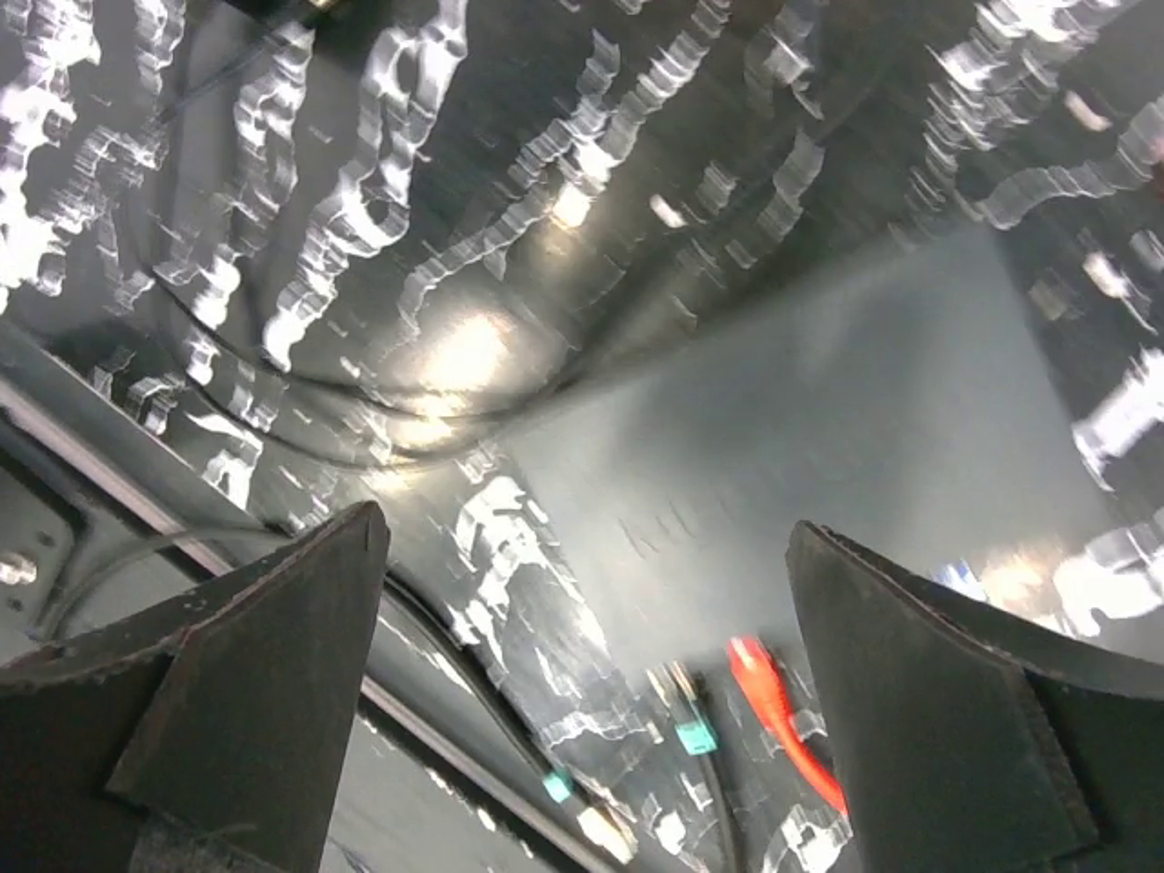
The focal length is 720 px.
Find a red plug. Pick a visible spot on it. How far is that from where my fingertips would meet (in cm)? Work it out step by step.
Where the fingertips would meet: at (580, 537), depth ≈ 14.9 cm
Red plug: at (757, 677), depth ≈ 26.1 cm
Forward = object depth - fingertip depth = 26.1 - 14.9 = 11.2 cm
Right of the fingertips ≈ 6.3 cm
Down from the fingertips ≈ 6.6 cm
Straight-line distance = √(forward² + right² + down²) = √(11.2² + 6.3² + 6.6²) = 14.4 cm
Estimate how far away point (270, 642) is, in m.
0.096
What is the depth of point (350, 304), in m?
0.270
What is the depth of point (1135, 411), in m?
0.220
